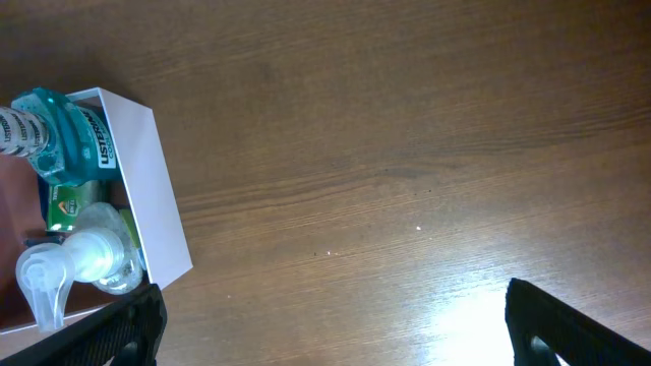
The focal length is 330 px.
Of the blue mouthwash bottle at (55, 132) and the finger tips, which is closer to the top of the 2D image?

the blue mouthwash bottle at (55, 132)

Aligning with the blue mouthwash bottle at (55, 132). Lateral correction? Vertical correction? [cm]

left 20.1; up 0.3

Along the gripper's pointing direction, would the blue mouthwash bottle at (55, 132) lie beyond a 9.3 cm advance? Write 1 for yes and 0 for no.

1

